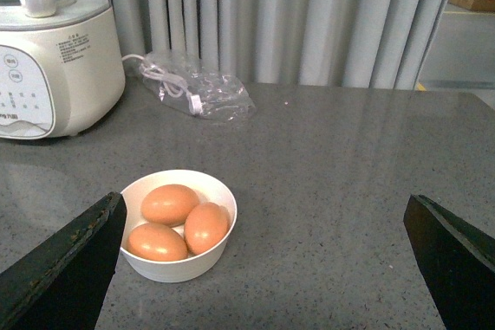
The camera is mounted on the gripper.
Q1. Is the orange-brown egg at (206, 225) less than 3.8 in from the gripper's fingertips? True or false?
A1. false

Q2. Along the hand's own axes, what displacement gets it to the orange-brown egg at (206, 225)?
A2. 1.2 in left, 6.4 in down, 5.9 in forward

